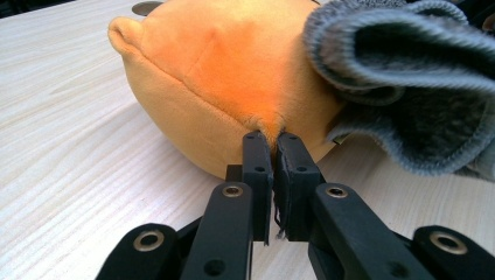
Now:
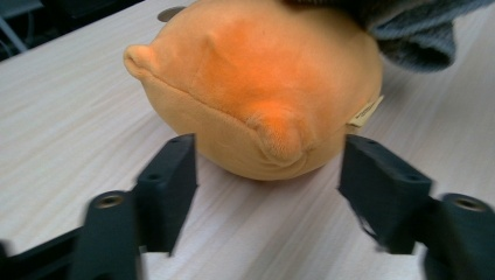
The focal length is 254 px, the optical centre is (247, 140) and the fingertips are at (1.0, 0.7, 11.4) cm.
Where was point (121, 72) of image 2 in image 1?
[88, 62]
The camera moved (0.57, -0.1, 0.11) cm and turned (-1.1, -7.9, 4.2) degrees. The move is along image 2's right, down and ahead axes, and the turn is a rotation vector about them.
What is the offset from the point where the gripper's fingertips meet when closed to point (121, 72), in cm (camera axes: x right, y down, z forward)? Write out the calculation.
Match in image 1: (88, 62)
Lens distortion: small
Corrected for the turn = (88, 62) rotated by (1.1, 7.9, -4.2) degrees = (127, 72)
Disparity in x = 127 − 121 = 6 px, too small to triangulate
Depth ≈ 26.7 cm
Right of the camera = (x − centre x) × depth ÷ focal length = (121 − 247) × 26.7 ÷ 254 = -13.2 cm
Down from the camera = (y − centre y) × depth ÷ focal length = (72 − 140) × 26.7 ÷ 254 = -7.1 cm
Offset = (right, down, depth) − fingertips = (-13.2, -7.1, 26.7) − (1.0, 0.7, 11.4) = (-14.2, -7.8, 15.3) cm
Between the fingers? no
